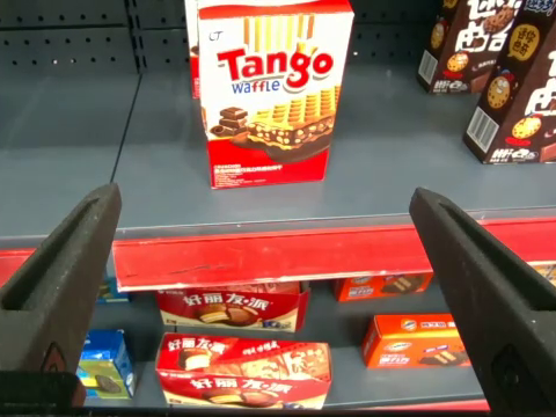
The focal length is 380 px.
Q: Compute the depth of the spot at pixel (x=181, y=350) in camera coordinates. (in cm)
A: Maybe 48.7 cm.
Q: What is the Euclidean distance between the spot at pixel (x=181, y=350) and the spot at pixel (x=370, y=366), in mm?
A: The distance is about 299 mm.
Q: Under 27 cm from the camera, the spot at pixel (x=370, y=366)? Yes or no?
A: no
